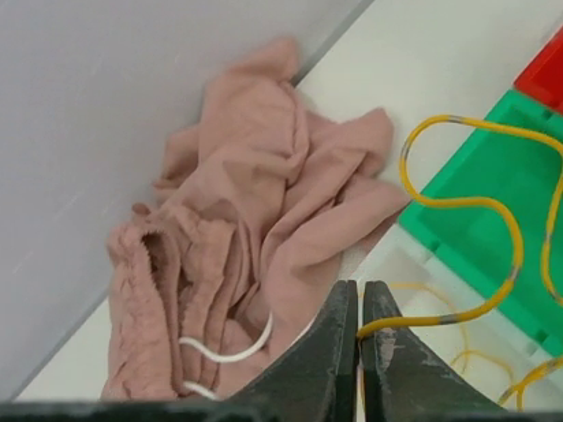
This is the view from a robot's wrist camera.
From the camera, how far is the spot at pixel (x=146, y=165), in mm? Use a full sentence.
From where the picture was taken, the spot at pixel (x=146, y=165) is about 612 mm away.
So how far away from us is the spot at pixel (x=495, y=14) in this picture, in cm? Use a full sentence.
In camera coordinates, the spot at pixel (x=495, y=14) has a depth of 50.1 cm.
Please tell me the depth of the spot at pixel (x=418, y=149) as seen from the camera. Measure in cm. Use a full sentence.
The depth of the spot at pixel (x=418, y=149) is 49.9 cm.
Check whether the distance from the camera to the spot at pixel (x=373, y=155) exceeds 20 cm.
yep
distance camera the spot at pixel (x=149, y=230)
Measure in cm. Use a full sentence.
The z-distance from the camera to the spot at pixel (x=149, y=230) is 49.1 cm.
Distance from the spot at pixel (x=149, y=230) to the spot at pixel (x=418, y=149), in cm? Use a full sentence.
The real-world distance between the spot at pixel (x=418, y=149) and the spot at pixel (x=149, y=230) is approximately 23.2 cm.
